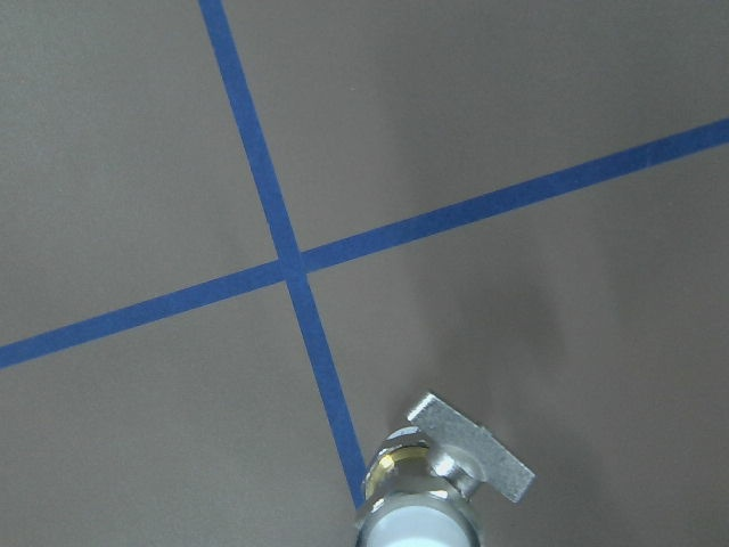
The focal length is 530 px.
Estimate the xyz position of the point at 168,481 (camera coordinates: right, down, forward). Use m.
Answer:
(-0.093, 0.097, 0.249)

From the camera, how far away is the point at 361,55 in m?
0.233

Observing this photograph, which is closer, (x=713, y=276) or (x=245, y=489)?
(x=713, y=276)

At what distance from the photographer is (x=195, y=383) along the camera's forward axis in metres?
0.246

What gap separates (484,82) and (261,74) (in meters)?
0.099

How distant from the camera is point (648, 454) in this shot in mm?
232

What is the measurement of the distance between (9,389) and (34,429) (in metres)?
0.023

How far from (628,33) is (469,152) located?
83mm

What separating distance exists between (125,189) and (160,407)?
102 millimetres

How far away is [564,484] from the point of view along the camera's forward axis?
9.26 inches

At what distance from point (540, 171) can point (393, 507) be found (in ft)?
0.494

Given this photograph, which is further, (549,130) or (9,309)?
(9,309)

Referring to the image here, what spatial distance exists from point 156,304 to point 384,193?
4.61 inches

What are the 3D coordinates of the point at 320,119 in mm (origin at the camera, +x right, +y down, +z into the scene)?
(-20, -70, 236)

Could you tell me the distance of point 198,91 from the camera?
239 mm

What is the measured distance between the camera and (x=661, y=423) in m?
0.231

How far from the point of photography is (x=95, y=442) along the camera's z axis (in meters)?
0.251

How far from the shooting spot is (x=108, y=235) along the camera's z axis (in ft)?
0.805

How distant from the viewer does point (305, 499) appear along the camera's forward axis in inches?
9.63

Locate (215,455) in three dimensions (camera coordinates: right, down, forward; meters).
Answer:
(-0.069, 0.084, 0.247)
